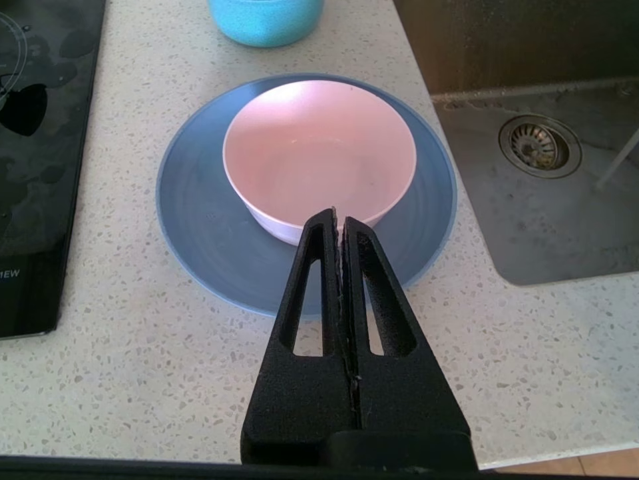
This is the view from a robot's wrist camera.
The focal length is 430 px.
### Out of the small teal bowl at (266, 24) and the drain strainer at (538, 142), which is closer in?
the small teal bowl

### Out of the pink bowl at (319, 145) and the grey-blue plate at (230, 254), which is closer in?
the grey-blue plate

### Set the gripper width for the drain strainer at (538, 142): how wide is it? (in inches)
4.4 in

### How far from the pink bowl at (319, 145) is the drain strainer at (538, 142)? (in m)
Around 0.443 m.

